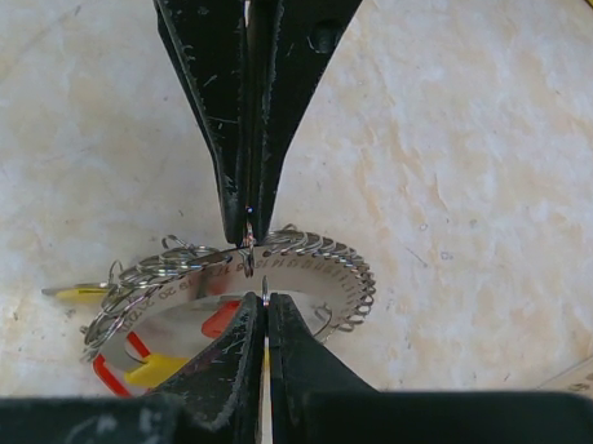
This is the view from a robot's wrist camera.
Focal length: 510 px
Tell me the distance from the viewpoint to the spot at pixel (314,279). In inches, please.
7.9 inches.

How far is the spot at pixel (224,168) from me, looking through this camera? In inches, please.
5.5 inches.

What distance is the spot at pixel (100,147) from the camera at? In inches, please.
9.5 inches.

